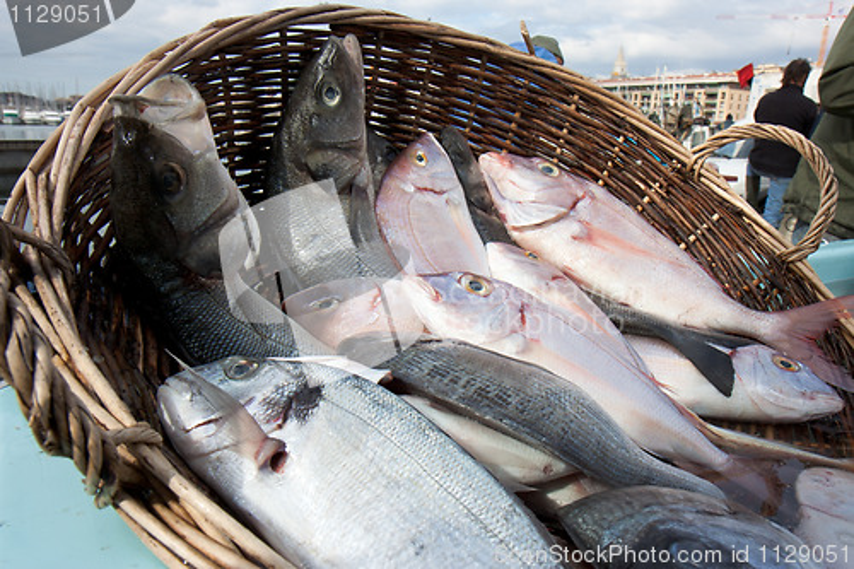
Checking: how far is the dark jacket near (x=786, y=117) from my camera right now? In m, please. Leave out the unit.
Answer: 4.23
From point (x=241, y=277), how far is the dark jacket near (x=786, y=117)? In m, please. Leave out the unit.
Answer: 3.85
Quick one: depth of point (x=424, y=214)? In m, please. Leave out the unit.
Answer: 1.80
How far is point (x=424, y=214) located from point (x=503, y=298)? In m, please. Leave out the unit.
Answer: 0.44
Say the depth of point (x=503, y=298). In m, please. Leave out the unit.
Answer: 1.45
